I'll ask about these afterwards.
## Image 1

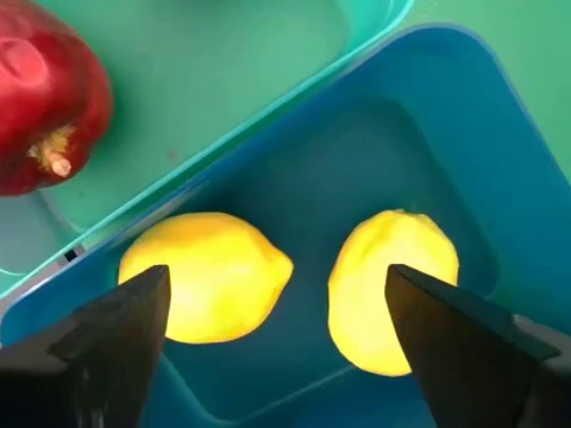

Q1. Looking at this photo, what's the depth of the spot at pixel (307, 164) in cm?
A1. Maybe 18.1 cm.

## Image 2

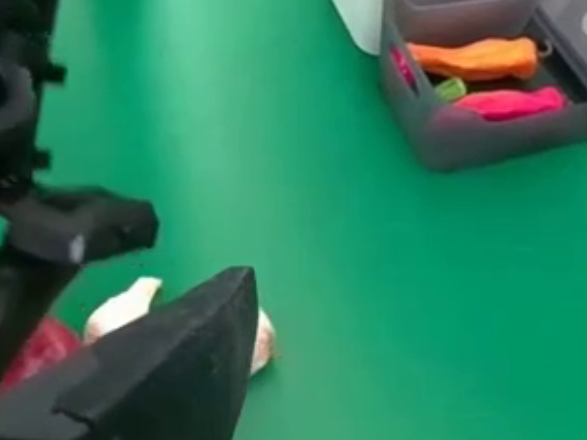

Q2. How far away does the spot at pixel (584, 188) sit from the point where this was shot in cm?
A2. It's 49.8 cm away.

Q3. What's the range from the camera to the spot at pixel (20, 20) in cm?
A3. Around 25.8 cm.

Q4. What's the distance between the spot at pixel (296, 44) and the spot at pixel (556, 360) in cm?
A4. Best guess: 36.2 cm.

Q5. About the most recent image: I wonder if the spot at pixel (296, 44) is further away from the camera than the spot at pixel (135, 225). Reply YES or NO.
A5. YES

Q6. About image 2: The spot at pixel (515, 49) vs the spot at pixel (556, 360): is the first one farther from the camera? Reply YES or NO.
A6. YES

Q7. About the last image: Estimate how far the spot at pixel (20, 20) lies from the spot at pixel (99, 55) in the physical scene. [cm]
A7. It comes to 32.8 cm.

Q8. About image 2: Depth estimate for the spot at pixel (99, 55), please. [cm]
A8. 57.3 cm from the camera.

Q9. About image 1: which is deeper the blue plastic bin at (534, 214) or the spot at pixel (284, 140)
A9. The more distant is the spot at pixel (284, 140).

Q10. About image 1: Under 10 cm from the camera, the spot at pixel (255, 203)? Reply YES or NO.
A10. NO

